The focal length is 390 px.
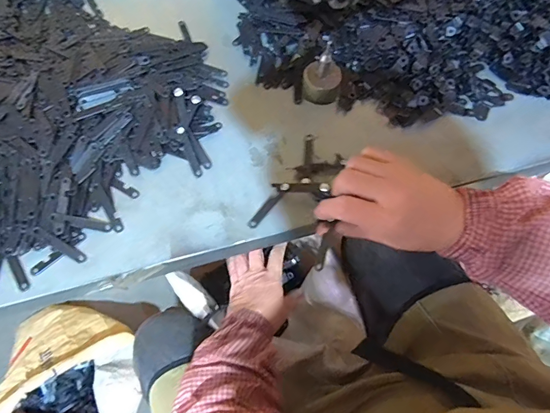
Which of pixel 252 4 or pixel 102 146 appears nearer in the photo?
pixel 102 146

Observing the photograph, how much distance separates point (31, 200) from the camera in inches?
13.71

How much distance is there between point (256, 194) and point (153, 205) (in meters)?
0.097

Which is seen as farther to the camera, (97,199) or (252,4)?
(252,4)

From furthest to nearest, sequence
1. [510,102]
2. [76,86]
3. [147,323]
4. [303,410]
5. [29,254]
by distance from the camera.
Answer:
[147,323]
[303,410]
[510,102]
[76,86]
[29,254]

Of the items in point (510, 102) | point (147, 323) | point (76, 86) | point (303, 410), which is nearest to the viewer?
point (76, 86)

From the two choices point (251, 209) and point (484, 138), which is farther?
point (484, 138)

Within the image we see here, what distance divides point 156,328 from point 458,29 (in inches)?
22.72

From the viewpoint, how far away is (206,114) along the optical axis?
40.5 cm

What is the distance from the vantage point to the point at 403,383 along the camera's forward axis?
448mm

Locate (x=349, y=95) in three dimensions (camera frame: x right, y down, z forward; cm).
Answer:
(7.9, -12.0, 41.8)

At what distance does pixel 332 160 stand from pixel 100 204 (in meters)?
0.226

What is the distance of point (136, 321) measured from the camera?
1136 millimetres

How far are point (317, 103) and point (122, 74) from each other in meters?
0.206

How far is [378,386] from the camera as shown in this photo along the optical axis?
458mm

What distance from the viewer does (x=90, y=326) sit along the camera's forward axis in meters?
0.994

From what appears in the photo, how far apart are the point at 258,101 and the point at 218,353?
0.918ft

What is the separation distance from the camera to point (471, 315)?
1.663 feet

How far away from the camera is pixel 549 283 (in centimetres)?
33.6

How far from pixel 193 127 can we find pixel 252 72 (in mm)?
97

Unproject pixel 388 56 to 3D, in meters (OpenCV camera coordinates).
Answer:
(0.125, -0.167, 0.427)

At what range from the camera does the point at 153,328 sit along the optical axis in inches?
23.76

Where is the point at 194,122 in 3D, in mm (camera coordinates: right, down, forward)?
(-84, -88, 397)
